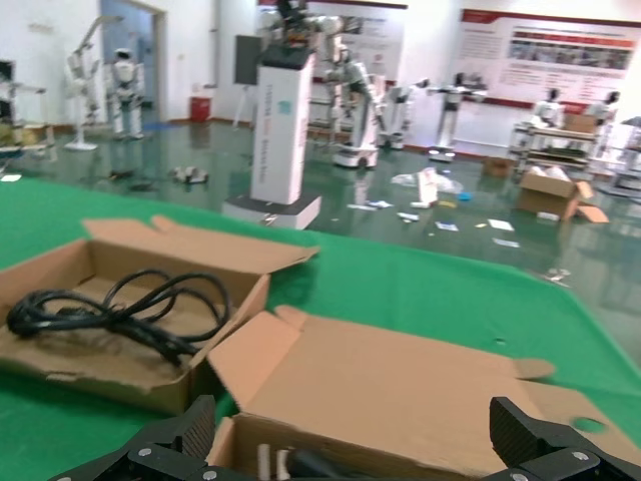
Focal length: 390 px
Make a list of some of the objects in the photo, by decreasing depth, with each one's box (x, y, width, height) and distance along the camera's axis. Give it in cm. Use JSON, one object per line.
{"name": "red box", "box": [190, 96, 21, 26], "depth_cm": 680.8}
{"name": "humanoid robot", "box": [428, 73, 59, 89], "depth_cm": 656.6}
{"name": "humanoid robot", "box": [379, 79, 51, 71], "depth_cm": 648.1}
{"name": "red white wall poster", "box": [257, 0, 151, 81], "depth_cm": 643.6}
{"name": "red white wall poster", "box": [454, 10, 187, 95], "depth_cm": 605.5}
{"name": "humanoid robot", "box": [530, 88, 35, 40], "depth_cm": 591.8}
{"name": "humanoid robot", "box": [584, 91, 36, 66], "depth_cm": 573.9}
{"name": "humanoid robot", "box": [334, 52, 51, 116], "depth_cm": 566.2}
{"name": "humanoid robot", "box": [105, 48, 39, 91], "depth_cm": 546.5}
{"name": "open cardboard box", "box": [517, 172, 92, 51], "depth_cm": 438.3}
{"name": "white robot pedestal", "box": [223, 45, 97, 184], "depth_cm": 263.2}
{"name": "black plastic part", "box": [261, 45, 52, 25], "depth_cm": 239.7}
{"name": "coiled black cable", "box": [7, 269, 224, 98], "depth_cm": 37.0}
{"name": "open cardboard box", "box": [0, 216, 317, 197], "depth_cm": 36.8}
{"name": "open cardboard box", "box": [207, 307, 434, 172], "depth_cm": 31.1}

